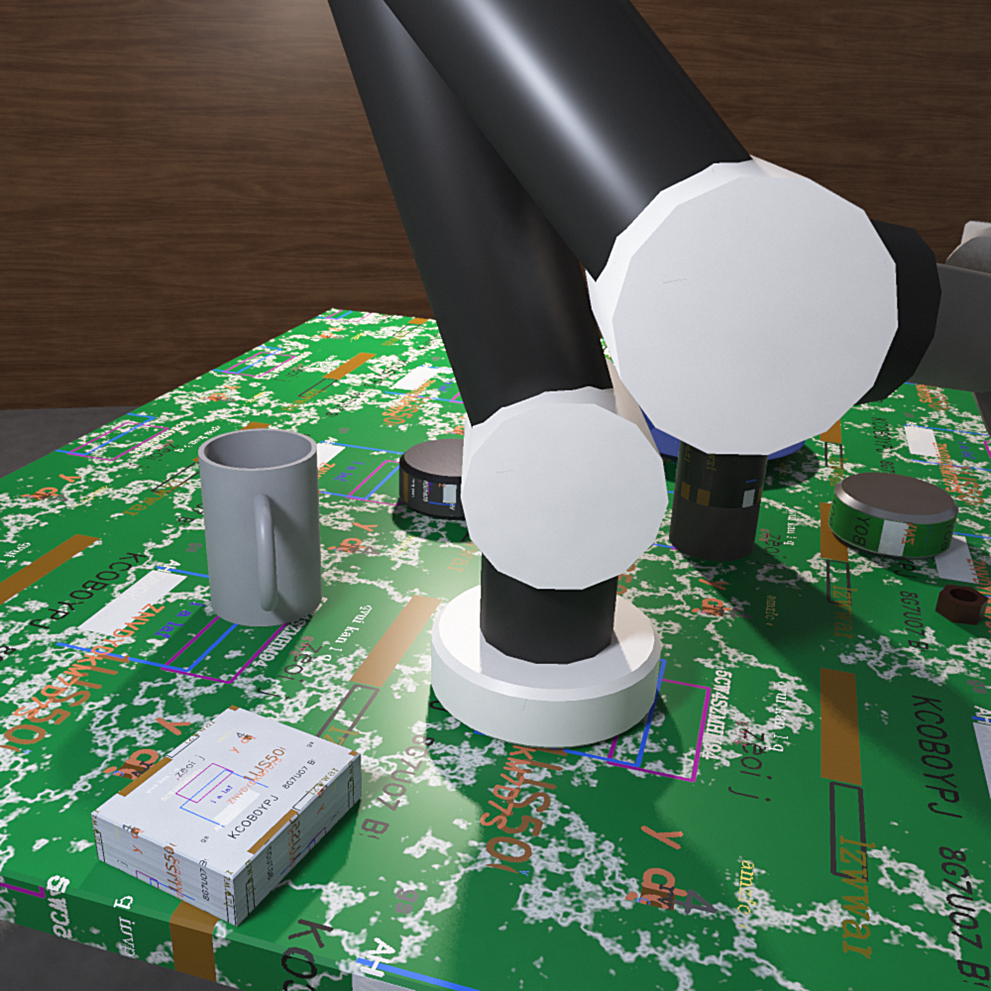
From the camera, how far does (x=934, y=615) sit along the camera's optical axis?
64.5cm

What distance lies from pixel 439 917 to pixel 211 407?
649 mm

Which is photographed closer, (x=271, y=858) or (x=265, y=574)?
(x=271, y=858)

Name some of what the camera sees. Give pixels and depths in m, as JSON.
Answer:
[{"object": "mug", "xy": [262, 506], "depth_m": 0.553}, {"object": "box", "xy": [229, 812], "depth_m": 0.421}]

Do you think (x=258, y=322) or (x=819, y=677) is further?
(x=258, y=322)

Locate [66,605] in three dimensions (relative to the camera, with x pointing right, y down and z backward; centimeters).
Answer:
(-25.9, 6.7, -61.7)

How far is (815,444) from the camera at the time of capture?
0.92 m

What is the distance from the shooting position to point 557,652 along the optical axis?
512 mm

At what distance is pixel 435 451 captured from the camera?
778 mm

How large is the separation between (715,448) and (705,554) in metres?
0.36

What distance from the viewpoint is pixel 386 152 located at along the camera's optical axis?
1.416 ft

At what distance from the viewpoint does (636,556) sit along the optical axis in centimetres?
47.3

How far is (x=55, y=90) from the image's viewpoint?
2858 millimetres

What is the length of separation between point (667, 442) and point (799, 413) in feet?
1.83

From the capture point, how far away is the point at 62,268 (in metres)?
3.05

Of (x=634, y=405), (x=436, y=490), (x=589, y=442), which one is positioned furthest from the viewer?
(x=436, y=490)

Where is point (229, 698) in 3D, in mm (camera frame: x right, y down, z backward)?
(-140, 107, -537)

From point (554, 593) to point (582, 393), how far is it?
4.04 inches
